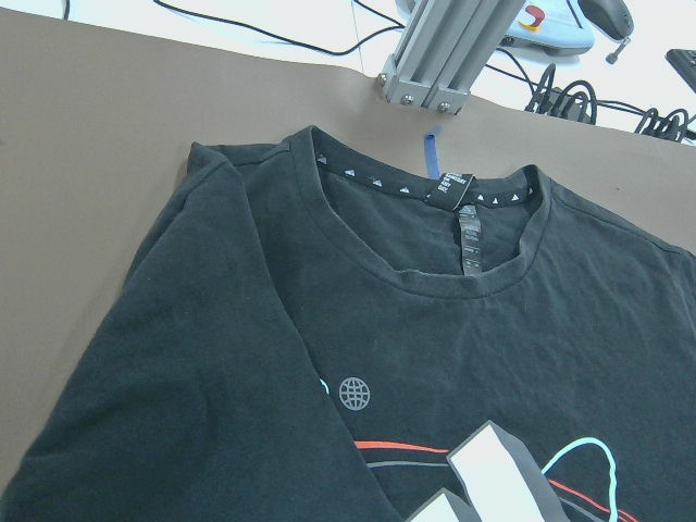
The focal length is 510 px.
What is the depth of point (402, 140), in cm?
38.8
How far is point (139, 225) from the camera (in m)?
0.287
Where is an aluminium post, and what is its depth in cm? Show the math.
Position in the image: (435, 54)
Endpoints: (409, 21), (483, 66)
Span in pixels = √((483 - 409)² + (66 - 21)²) = 87 px
True span ≈ 6.5 cm
Distance from the camera = focal length · true span / span in pixels = 510 · 6.5 / 87 = 38.1 cm
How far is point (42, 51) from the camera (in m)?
0.326
